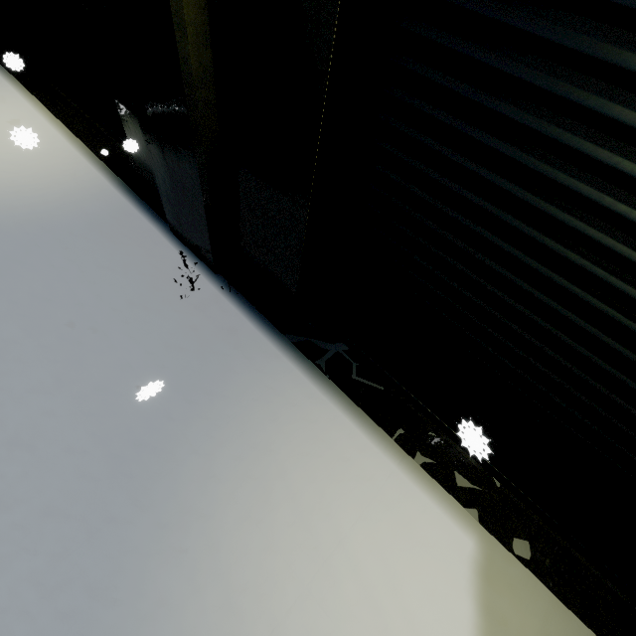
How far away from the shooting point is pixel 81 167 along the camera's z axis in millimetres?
4336

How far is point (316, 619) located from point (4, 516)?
2205mm

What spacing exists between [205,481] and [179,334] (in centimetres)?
137

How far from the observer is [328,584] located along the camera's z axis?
220 centimetres

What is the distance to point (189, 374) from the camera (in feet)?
9.54

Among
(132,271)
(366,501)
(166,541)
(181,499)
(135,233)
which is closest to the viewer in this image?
(166,541)

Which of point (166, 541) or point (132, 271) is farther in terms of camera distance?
point (132, 271)

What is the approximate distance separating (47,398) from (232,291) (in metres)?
1.83

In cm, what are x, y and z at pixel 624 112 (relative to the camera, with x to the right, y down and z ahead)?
(116, -78, 120)

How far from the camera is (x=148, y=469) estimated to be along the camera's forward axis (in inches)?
95.2

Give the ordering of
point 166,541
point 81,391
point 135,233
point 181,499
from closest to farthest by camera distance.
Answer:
point 166,541, point 181,499, point 81,391, point 135,233

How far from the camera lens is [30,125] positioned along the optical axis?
4727 mm

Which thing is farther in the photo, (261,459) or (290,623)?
(261,459)

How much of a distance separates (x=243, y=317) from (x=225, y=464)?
143cm

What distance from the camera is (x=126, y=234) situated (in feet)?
12.4

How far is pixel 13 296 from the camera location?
10.1 feet

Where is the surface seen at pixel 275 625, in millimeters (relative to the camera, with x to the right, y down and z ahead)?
(-271, 1976, 2043)

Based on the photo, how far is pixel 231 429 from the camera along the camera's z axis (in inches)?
105

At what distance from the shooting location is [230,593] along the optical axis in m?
2.10

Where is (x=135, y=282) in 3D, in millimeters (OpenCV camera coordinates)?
(-1942, -376, 3387)

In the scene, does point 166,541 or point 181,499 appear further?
point 181,499

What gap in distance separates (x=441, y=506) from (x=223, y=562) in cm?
171

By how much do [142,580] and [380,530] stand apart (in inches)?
65.1
